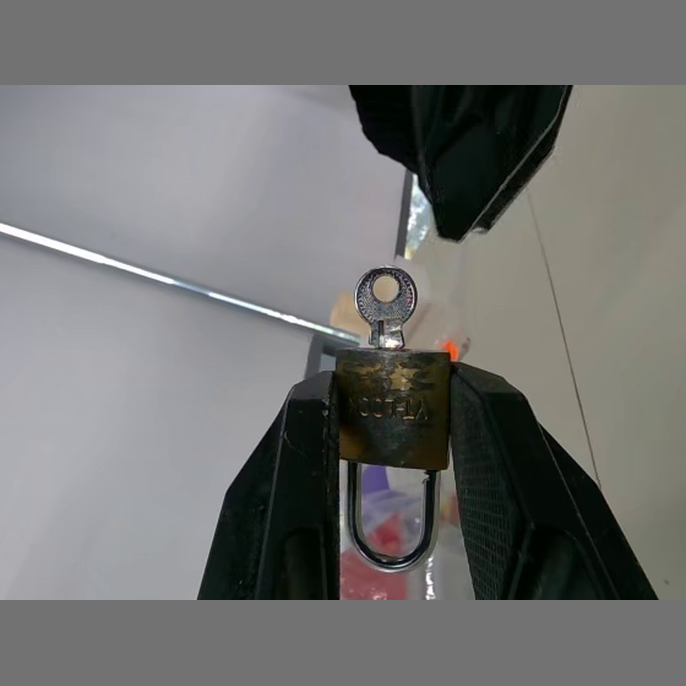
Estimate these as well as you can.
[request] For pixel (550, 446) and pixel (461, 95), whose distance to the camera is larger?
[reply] I think pixel (461, 95).
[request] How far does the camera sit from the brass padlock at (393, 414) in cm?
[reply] 9.8cm, roughly.
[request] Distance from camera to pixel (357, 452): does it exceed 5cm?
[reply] Yes.
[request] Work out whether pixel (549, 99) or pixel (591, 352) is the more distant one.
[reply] It would be pixel (591, 352).
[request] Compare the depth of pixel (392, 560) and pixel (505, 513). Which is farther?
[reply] The more distant is pixel (392, 560).
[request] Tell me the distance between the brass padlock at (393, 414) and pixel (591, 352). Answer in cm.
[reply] Somewhere around 26.4cm.
